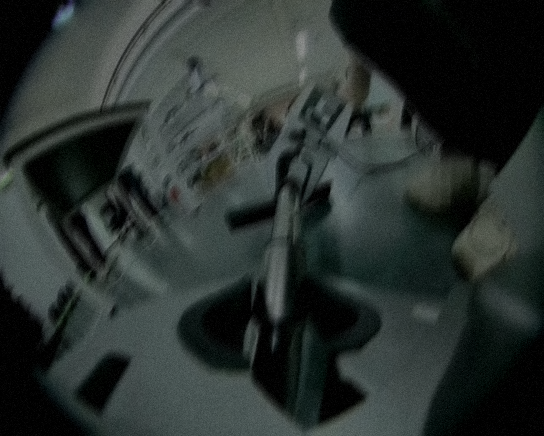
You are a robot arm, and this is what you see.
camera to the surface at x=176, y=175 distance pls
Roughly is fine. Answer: 62 cm
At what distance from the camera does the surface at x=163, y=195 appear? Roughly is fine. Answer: 207 cm
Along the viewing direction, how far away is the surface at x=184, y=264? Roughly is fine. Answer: 33 cm
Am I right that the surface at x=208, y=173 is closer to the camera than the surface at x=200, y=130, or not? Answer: no
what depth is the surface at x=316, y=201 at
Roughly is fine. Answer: 35 cm
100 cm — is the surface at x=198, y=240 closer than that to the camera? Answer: yes
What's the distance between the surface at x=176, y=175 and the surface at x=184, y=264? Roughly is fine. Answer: 57 cm
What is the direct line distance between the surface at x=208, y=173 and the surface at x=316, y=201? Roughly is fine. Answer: 216 cm
